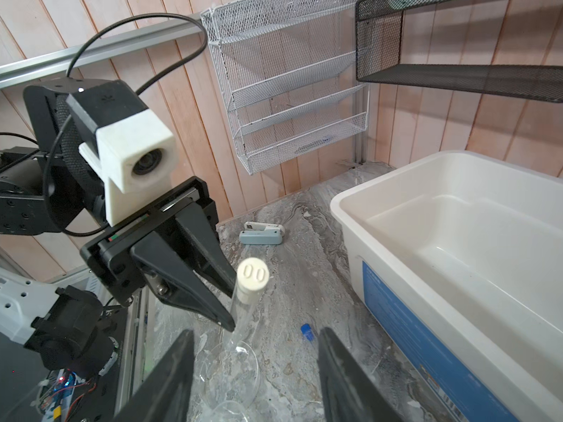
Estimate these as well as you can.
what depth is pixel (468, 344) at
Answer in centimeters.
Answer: 19.6
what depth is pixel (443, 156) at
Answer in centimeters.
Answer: 39.4
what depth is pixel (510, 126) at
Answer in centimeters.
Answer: 45.7
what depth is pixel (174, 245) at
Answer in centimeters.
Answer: 17.8
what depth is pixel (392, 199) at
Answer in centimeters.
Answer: 39.3
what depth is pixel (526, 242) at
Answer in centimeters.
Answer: 35.0
